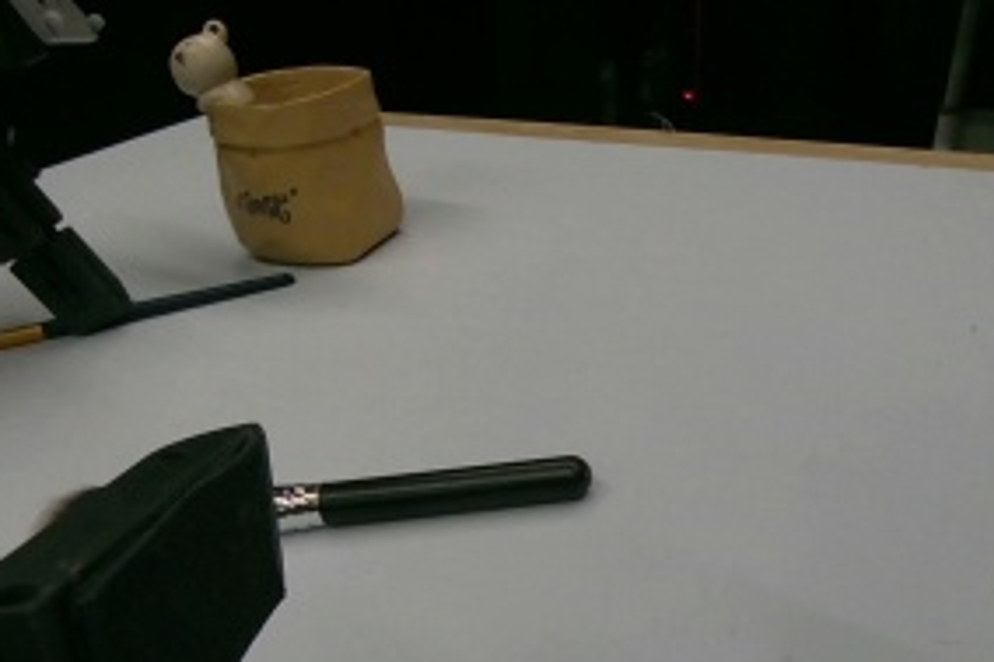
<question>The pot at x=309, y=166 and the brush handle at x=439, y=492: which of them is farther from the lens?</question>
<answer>the pot</answer>
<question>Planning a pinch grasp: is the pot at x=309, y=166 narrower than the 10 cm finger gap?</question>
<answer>yes</answer>
